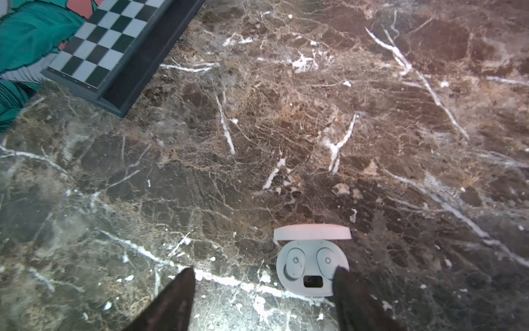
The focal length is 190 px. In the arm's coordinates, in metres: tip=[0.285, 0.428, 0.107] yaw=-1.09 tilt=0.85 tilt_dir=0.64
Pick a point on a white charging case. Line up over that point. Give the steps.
White charging case: at (294, 285)
Where the gripper would land: (275, 264)
Error right in the image ~ 0.016 m
Error up in the image ~ -0.015 m
Image right, in the arm's axes = (cos(yaw), sin(yaw)) = (cos(-1.09), sin(-1.09)) = (0.462, -0.887)
Image up, in the arm's axes = (-sin(yaw), cos(yaw)) = (0.887, 0.462)
Move = error right * image right + error up * image up = 0.016 * (0.462, -0.887) + (-0.015) * (0.887, 0.462) = (-0.006, -0.021) m
Target = tip + move = (0.285, 0.428) + (-0.006, -0.021) = (0.279, 0.407) m
Length of the move = sqrt((-0.006)**2 + (-0.021)**2) = 0.022 m
Lined up before moving (within 0.02 m)? 0.022 >= 0.02, so no
